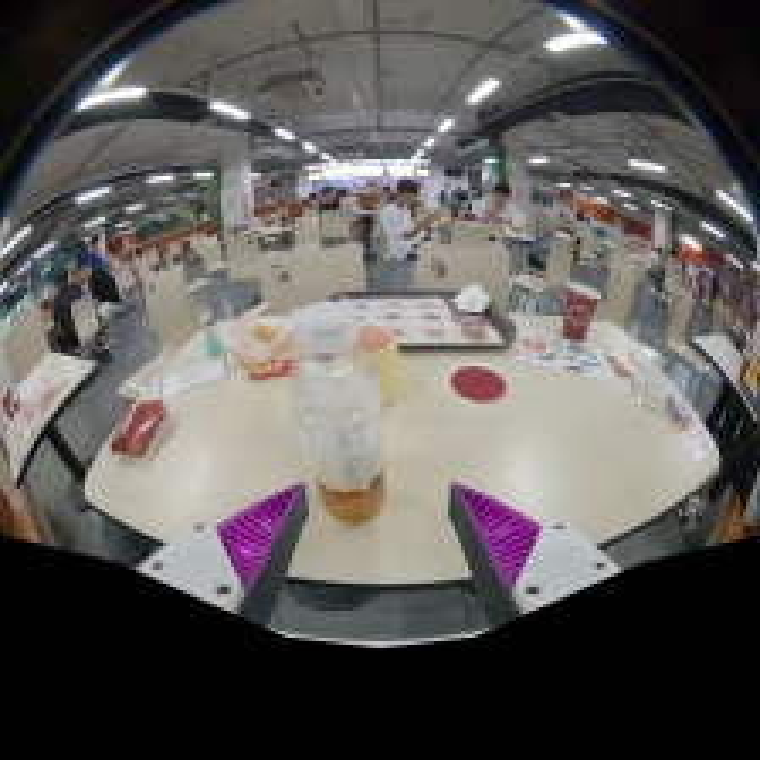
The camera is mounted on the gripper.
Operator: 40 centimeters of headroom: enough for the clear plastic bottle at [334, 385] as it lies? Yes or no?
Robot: Yes.
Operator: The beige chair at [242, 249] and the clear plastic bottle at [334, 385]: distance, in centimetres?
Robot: 233
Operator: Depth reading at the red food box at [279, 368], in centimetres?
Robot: 50
